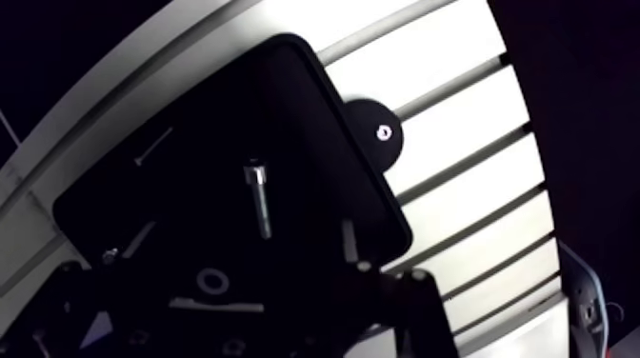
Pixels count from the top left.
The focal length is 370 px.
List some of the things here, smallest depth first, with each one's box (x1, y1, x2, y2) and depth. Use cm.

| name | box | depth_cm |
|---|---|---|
| silver metal bolt | [32, 329, 50, 358] | 8.3 |
| silver metal bolt | [376, 125, 392, 141] | 19.8 |
| silver metal bolt | [244, 166, 271, 239] | 19.9 |
| black tray | [53, 34, 411, 301] | 20.6 |

